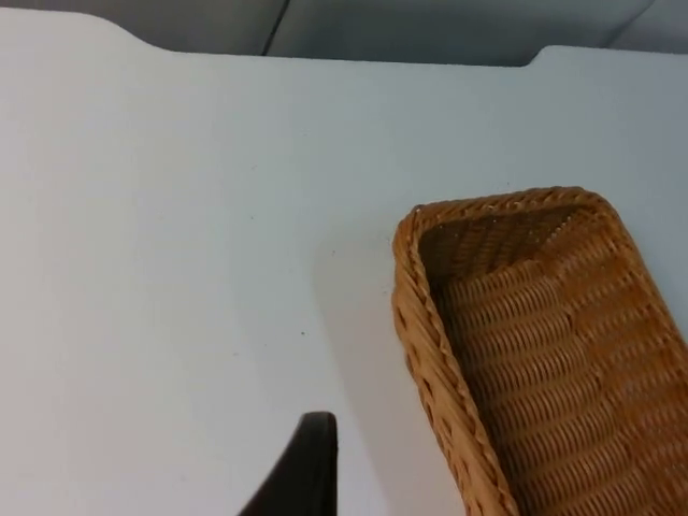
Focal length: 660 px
real distance the spot at pixel [463, 319] to the spot at pixel [160, 171]: 22 centimetres
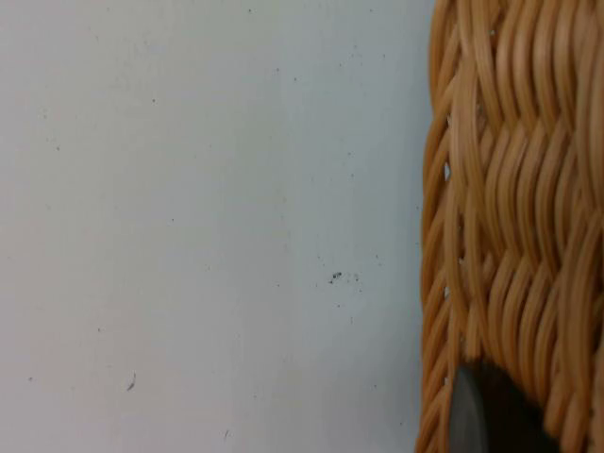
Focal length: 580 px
real distance the spot at pixel [197, 29] to the spot at pixel [166, 98]: 3 centimetres
